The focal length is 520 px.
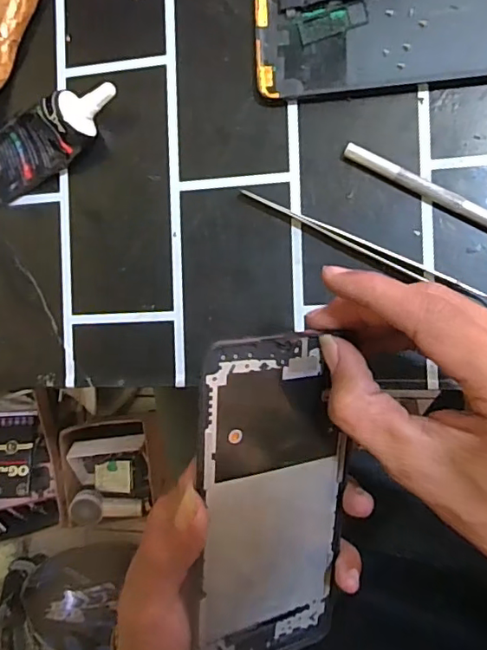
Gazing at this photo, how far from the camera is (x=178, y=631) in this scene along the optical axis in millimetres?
223

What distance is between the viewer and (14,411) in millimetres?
1072

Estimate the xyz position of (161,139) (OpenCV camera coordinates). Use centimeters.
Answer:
(-4.8, -10.9, 30.8)

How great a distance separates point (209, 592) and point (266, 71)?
268 mm

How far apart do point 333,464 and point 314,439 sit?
0.02m

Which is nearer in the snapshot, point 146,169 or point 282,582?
point 282,582

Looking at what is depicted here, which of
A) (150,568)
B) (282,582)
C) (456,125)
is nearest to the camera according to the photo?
(150,568)

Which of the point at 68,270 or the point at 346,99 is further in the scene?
the point at 68,270

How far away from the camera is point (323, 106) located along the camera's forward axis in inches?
11.37

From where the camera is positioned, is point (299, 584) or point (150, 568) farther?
point (299, 584)

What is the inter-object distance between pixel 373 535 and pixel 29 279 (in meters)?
0.28

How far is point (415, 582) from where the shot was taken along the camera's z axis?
34.6cm

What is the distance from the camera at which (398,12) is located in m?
0.28

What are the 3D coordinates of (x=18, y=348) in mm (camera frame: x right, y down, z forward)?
(-137, 14, 323)

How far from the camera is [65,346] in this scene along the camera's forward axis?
321 mm

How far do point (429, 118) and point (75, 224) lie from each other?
0.697 feet

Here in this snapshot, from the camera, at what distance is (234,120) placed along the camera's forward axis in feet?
0.99

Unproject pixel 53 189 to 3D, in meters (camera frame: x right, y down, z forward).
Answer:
(-0.117, -0.083, 0.323)

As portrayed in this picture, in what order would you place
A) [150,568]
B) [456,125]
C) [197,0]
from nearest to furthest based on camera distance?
[150,568] < [456,125] < [197,0]

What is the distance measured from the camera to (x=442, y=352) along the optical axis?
174 mm

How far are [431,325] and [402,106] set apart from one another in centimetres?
16.1

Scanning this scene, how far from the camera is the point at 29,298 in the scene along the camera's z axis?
32.3cm

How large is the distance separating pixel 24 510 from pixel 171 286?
95.0 cm
